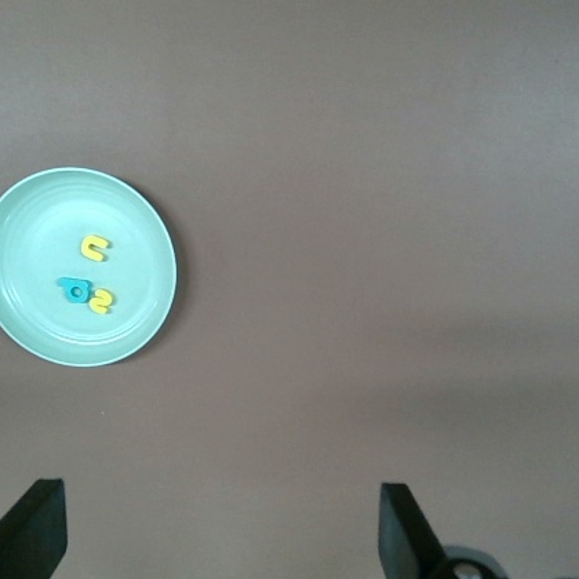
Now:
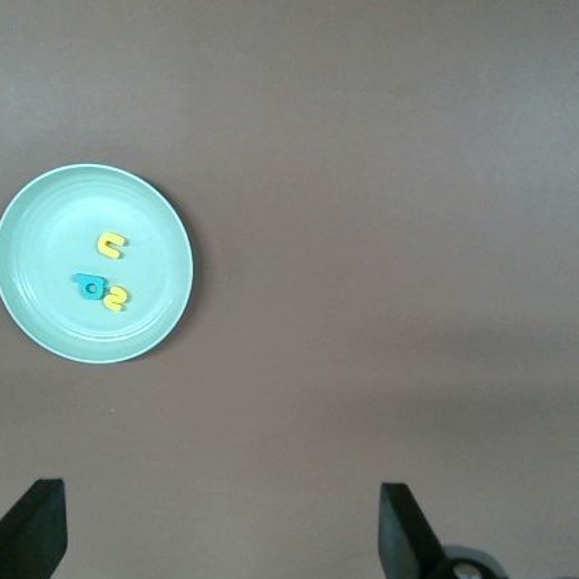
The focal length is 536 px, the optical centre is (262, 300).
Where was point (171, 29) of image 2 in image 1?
[147, 30]
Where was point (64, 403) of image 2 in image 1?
[53, 407]
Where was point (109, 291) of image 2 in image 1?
[94, 294]
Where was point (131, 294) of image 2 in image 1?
[116, 296]
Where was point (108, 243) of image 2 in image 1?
[91, 246]
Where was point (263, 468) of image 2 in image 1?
[255, 466]
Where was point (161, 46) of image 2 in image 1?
[138, 47]
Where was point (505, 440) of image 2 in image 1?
[496, 432]
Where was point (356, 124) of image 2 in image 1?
[335, 119]
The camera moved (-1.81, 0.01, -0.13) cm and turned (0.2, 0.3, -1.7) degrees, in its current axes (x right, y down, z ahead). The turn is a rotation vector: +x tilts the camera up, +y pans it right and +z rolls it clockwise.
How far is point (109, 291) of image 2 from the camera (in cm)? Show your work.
Same point in image 1: (94, 294)
Lens distortion: small
With the camera's turn undone = (94, 294) rotated by (-0.2, -0.3, 1.7) degrees = (91, 291)
Parallax in x = 91 − 109 = -18 px
Pixels from centre = 91 − 262 = -171 px
Depth = (focal length × move right − pixels from centre × move ahead) ÷ parallax = (536 × (-1.81) − (-171) × (-0.13)) ÷ (-18) = (-970.16 − 22.23) ÷ (-18) = -992.39 ÷ (-18) = 55.1 cm
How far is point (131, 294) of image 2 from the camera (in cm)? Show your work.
Same point in image 1: (116, 296)
Lens distortion: small
With the camera's turn undone = (116, 296) rotated by (-0.2, -0.3, 1.7) degrees = (113, 293)
Parallax in x = 113 − 131 = -18 px
Pixels from centre = 113 − 262 = -149 px
Depth = (focal length × move right − pixels from centre × move ahead) ÷ parallax = (536 × (-1.81) − (-149) × (-0.13)) ÷ (-18) = (-970.16 − 19.37) ÷ (-18) = -989.53 ÷ (-18) = 55.0 cm
